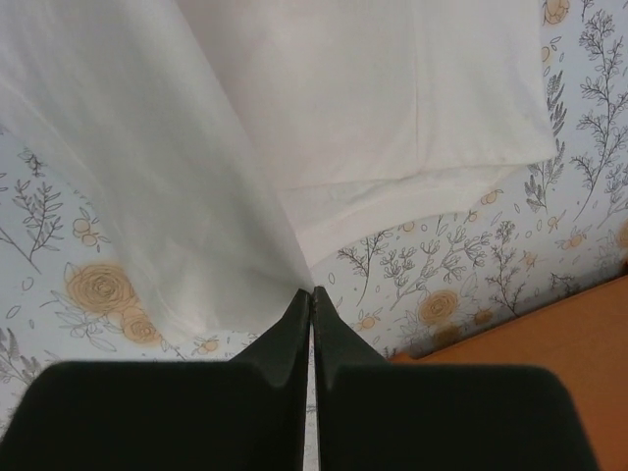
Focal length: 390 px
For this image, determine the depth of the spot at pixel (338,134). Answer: 24.0 cm
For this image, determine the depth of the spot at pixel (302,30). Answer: 20.6 cm
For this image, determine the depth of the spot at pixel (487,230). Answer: 31.0 cm
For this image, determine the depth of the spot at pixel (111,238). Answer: 23.5 cm
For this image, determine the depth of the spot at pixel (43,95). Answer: 18.6 cm
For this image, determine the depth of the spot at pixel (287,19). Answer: 20.1 cm
